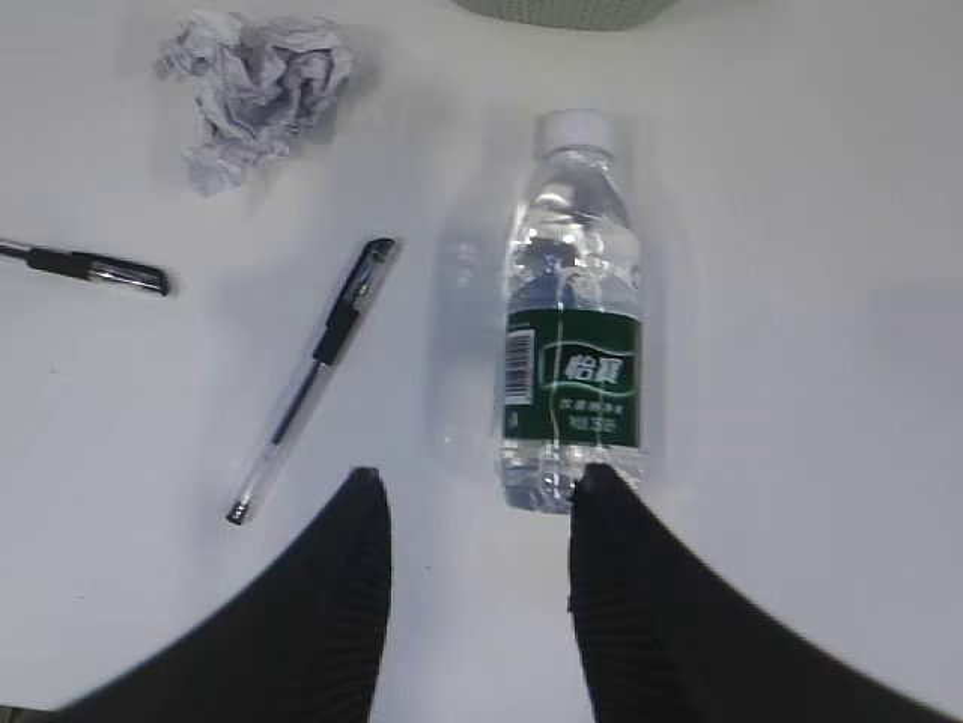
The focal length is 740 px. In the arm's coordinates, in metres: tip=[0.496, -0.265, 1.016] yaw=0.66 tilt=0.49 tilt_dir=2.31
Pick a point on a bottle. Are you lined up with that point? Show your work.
Bottle: pixel (574, 259)
Spot straight below the gripper: (489, 417)
Error right in the picture ≈ 0.037 m
Error up in the picture ≈ 0.069 m
Picture right, in the arm's axes = (cos(yaw), sin(yaw)) = (cos(0.66), sin(0.66)) = (0.790, 0.613)
Picture up, in the arm's axes = (-sin(yaw), cos(yaw)) = (-0.613, 0.790)
Move = error right × picture right + error up × picture up = 0.037 × (0.790, 0.613) + 0.069 × (-0.613, 0.790) = (-0.013, 0.077) m
New position = tip + move = (0.496, -0.265) + (-0.013, 0.077) = (0.483, -0.188) m
Distance to move = √((-0.013)² + 0.077²) = 0.078 m
Lined up (within 0.02 m)? 0.078 ≥ 0.02, so no
